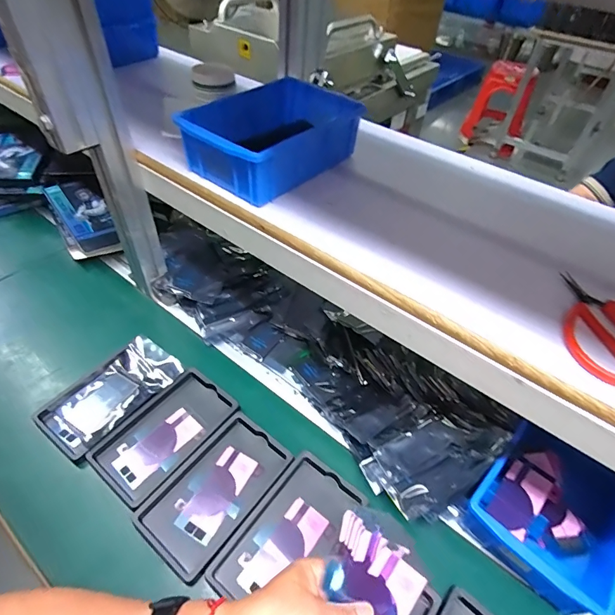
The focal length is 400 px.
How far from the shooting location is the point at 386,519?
35.7 centimetres

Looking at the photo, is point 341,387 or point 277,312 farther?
point 277,312

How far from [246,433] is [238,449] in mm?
21

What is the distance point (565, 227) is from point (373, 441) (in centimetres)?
34.0

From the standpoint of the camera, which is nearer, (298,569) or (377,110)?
(298,569)

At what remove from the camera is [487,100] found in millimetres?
2467

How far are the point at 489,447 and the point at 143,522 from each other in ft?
1.23

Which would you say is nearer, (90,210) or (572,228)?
(572,228)

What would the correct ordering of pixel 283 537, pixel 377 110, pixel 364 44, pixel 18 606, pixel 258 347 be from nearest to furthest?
1. pixel 18 606
2. pixel 283 537
3. pixel 258 347
4. pixel 364 44
5. pixel 377 110

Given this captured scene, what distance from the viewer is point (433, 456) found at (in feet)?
1.44

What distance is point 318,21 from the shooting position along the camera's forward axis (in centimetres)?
61.9

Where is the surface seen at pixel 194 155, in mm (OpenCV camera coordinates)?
(-124, -168, 443)

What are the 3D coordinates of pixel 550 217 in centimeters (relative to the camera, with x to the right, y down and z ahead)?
(29.3, -10.9, 48.6)

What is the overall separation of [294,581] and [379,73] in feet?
4.79

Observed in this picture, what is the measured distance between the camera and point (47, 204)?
2.517 feet

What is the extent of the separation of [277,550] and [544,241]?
0.47 m

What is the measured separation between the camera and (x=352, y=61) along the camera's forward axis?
3.972ft

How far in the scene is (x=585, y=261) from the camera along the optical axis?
0.47 m

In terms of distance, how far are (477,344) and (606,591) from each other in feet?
0.84

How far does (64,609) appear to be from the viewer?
323mm

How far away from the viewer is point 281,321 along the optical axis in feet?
2.00

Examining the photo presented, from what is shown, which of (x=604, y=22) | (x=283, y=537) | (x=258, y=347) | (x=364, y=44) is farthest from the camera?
(x=604, y=22)

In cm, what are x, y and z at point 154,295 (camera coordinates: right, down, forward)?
(-24.3, -1.9, 63.8)
